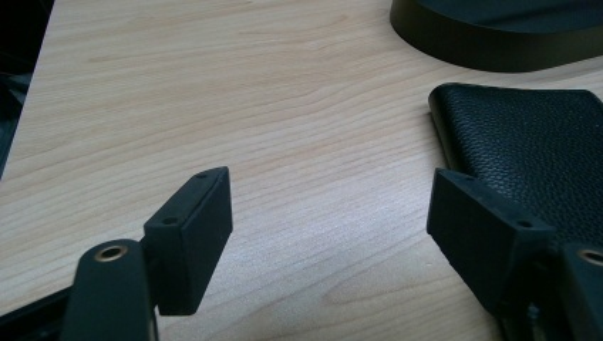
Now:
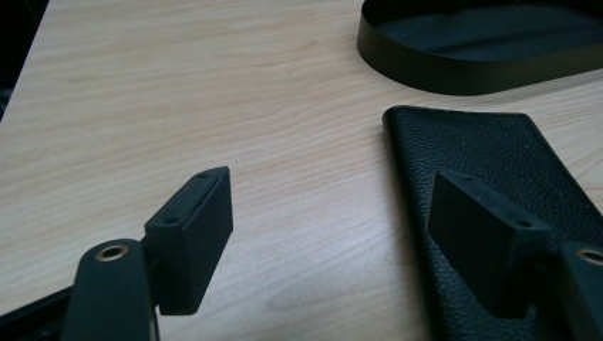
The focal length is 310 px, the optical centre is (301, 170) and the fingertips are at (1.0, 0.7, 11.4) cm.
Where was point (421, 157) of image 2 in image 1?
[481, 138]
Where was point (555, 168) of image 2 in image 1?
out of view
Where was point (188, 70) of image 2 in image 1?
[213, 48]
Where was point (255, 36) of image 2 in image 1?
[280, 11]
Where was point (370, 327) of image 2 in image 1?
[437, 323]
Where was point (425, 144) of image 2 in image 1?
[483, 124]
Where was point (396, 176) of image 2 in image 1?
[451, 159]
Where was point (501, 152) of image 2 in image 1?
[568, 133]
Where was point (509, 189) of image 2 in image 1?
[584, 173]
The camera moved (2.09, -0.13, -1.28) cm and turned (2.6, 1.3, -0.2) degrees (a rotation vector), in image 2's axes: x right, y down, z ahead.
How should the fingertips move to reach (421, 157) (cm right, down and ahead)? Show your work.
Same point in image 1: (481, 138)
Lens distortion: small
With the camera's turn undone = (481, 138) rotated by (-2.6, -1.3, 0.2) degrees = (471, 153)
Disparity in x = 471 - 421 = 50 px
Pixels from centre = 471 - 301 = 170 px
Depth = (focal length * move right - pixels from centre * move ahead) / disparity = (310 * 2.09 - 170 * (-1.28)) / 50 = (647.9 - (-217.6)) / 50 = 865.5 / 50 = 17.3 cm
Right of the camera = (x - centre x) * depth / focal length = (421 - 301) * 17.3 / 310 = 6.7 cm
Down from the camera = (y - centre y) * depth / focal length = (157 - 170) * 17.3 / 310 = -0.7 cm
Offset = (right, down, depth) - fingertips = (6.7, -0.7, 17.3) - (1.0, 0.7, 11.4) = (5.7, -1.4, 5.9) cm
Between the fingers? no
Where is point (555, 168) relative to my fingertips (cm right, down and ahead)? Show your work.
Same point in image 1: out of view, so can't triangulate
Depth ~ 17.2 cm
Right of the camera = (x - centre x) * depth / focal length = (555 - 301) * 17.2 / 310 = 14.1 cm
Down from the camera = (y - centre y) * depth / focal length = (168 - 170) * 17.2 / 310 = -0.1 cm
Offset = (right, down, depth) - fingertips = (14.1, -0.1, 17.2) - (1.0, 0.7, 11.4) = (13.1, -0.8, 5.8) cm
Between the fingers? no
